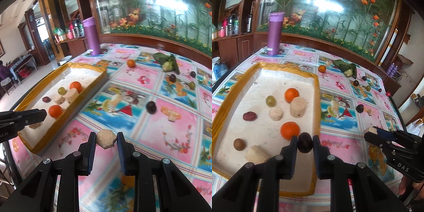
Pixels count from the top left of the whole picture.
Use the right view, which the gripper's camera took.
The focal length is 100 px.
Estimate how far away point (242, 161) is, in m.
0.134
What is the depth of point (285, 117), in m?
0.212
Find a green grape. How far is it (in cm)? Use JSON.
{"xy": [270, 101], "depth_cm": 20.8}
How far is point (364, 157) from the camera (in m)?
0.189
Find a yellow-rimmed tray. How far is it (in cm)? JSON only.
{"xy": [317, 97], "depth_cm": 22.9}
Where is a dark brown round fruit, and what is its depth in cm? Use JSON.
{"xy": [304, 144], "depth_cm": 11.1}
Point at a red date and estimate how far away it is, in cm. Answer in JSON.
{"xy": [249, 116], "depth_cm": 17.8}
